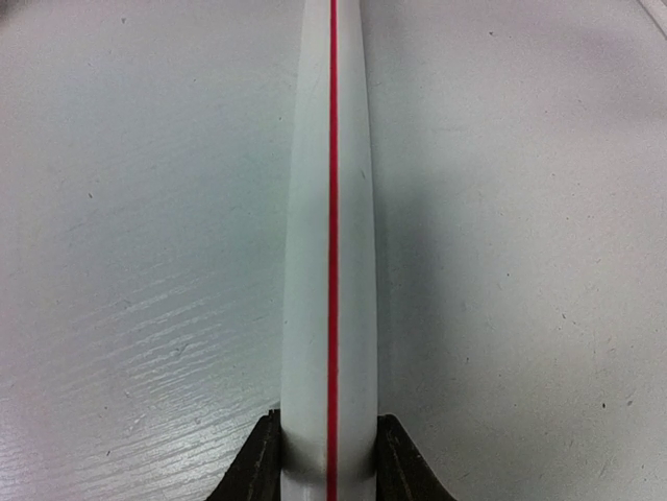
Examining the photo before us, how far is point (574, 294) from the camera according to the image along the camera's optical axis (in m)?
0.12

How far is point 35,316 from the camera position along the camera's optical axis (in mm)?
99

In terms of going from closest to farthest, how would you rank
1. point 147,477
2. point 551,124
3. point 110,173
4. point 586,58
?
point 147,477
point 110,173
point 551,124
point 586,58

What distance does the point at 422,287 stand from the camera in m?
0.11

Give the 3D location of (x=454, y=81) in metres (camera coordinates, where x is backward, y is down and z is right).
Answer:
(-0.143, -0.077, 0.058)

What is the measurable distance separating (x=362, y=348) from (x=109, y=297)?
0.273ft

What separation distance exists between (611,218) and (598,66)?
12.4 cm

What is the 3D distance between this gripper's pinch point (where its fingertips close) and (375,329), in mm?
32

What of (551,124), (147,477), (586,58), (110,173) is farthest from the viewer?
(586,58)

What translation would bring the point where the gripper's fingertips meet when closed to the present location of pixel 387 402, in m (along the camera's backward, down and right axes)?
(-0.006, -0.006, 0.016)

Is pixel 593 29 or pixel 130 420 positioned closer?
pixel 130 420

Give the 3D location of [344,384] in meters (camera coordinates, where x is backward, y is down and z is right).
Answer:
(-0.093, 0.036, 0.005)

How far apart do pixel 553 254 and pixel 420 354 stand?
0.222 ft

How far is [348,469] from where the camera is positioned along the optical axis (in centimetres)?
8.2

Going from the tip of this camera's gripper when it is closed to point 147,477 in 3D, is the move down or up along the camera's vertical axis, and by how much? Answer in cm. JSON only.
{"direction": "down", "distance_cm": 1.9}

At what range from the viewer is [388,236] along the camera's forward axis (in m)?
0.12

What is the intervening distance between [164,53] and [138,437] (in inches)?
6.29

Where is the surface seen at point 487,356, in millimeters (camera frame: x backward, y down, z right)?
(-106, 34, 53)

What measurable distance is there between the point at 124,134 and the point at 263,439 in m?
0.12

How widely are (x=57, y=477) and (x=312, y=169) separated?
0.14 meters

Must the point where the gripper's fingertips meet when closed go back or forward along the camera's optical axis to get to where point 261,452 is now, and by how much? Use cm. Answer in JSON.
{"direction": "back", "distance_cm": 2.2}

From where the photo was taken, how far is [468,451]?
9.6 cm

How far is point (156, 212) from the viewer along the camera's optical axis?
0.12m

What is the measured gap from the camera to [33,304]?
3.97 inches

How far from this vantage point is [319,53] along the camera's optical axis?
13.4 centimetres

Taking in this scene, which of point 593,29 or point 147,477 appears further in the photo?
point 593,29

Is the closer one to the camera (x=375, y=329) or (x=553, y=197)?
(x=375, y=329)
